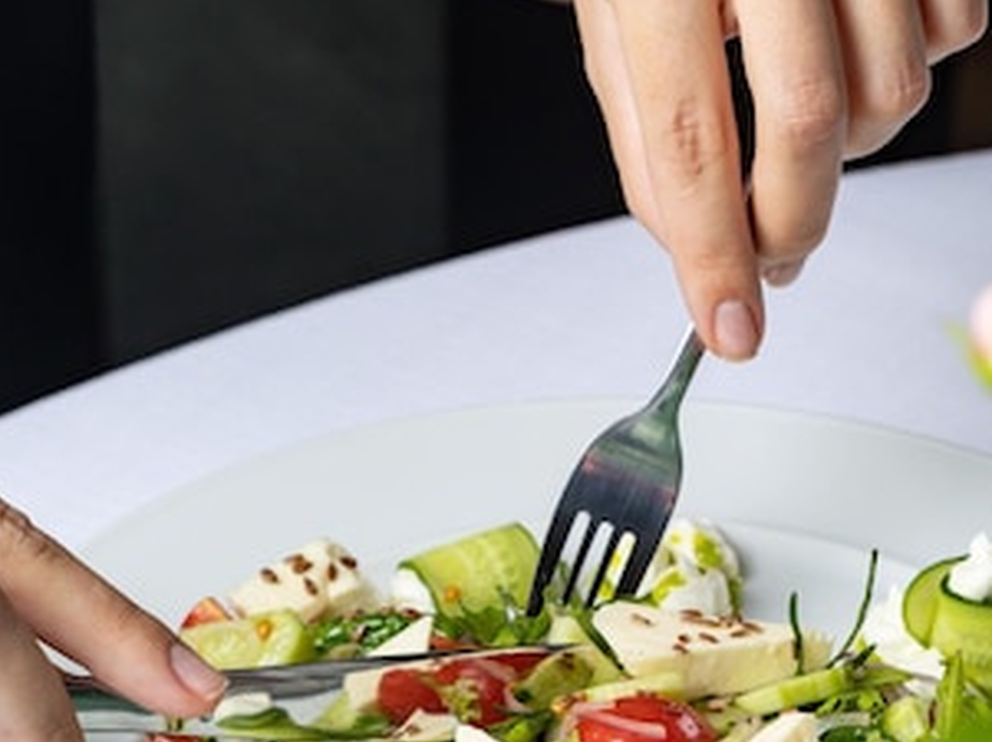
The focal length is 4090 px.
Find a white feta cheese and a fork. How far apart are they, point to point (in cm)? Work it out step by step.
White feta cheese: at (703, 648), depth ≈ 88.8 cm
Fork: at (621, 496), depth ≈ 95.5 cm
Offset across the image ≈ 3.5 cm
Depth offset = 95.5 − 88.8 = 6.7 cm
Total distance = √(offset across the image² + depth offset²) = √(3.5² + 6.7²) = 7.6 cm
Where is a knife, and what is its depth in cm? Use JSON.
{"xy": [103, 707], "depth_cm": 85.4}
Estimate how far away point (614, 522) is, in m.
0.951
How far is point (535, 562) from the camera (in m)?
0.954
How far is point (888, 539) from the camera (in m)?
0.961
